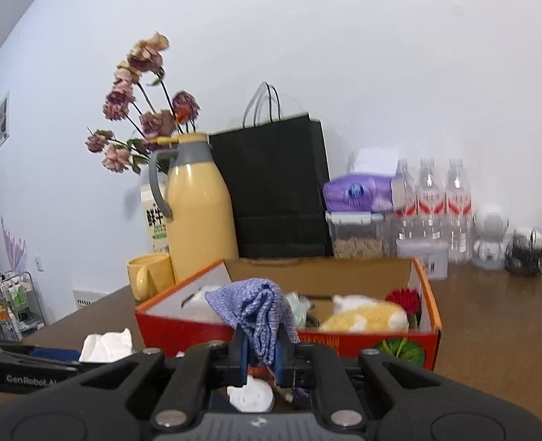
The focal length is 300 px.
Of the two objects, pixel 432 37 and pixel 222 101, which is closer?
pixel 432 37

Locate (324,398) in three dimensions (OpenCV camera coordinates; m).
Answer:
(0.013, 0.041, 0.060)

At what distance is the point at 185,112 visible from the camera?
548 millimetres

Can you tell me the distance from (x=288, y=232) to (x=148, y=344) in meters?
0.378

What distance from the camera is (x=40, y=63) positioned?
1.096 metres

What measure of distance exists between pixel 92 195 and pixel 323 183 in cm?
90.6

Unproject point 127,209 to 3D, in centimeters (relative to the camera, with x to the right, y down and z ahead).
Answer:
(-49.5, -4.9, 95.6)

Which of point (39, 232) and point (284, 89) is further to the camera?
point (39, 232)

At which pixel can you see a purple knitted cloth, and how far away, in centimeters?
[259,311], 11.8 centimeters

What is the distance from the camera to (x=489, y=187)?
541 mm

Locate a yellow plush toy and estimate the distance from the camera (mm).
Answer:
[364,317], 271 mm

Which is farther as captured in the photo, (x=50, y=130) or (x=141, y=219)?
(x=50, y=130)

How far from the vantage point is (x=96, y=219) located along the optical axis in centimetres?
103.5

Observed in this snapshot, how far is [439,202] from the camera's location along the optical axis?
55.4cm

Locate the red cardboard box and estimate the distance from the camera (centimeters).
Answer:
(179,327), 29.4 centimeters

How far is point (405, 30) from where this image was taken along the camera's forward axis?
0.546 meters

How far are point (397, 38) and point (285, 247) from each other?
0.561m

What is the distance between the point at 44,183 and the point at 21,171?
0.365 metres

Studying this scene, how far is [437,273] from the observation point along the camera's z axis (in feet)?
1.634

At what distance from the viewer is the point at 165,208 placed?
0.529m
